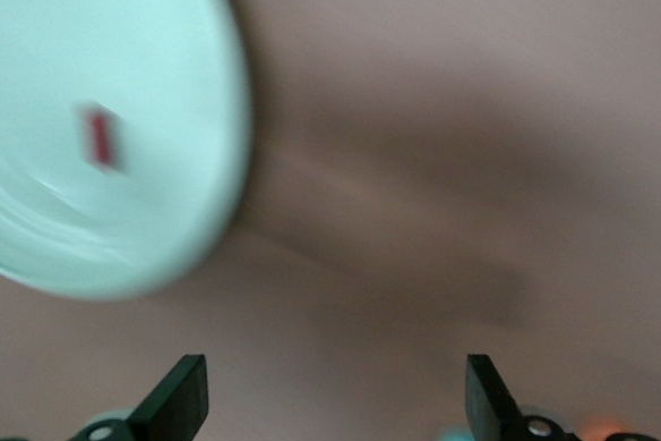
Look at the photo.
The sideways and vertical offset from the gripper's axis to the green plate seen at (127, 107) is 9.7 centimetres to the left and 10.0 centimetres up.
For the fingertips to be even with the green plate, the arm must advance 4.0 centimetres.
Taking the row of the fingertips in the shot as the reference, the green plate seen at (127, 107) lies above it.
